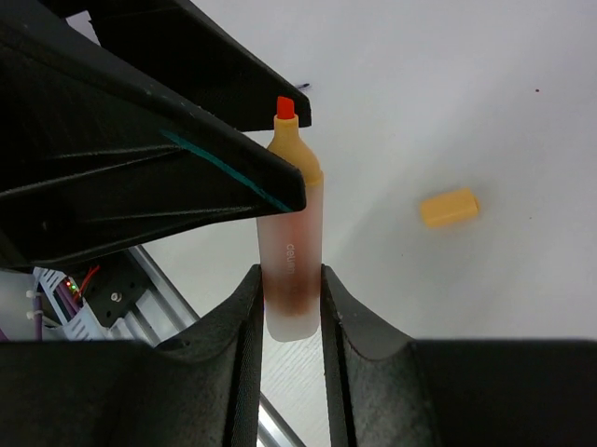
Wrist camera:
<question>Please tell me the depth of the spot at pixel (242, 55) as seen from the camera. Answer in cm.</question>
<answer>13.6 centimeters or so.</answer>
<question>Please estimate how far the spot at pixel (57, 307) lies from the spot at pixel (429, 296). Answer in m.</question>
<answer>I'd say 0.420 meters.</answer>
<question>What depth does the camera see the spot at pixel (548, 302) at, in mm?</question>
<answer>251 millimeters from the camera.</answer>
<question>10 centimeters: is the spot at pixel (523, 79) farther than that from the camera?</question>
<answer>Yes</answer>
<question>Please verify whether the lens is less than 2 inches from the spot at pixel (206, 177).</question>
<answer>No</answer>
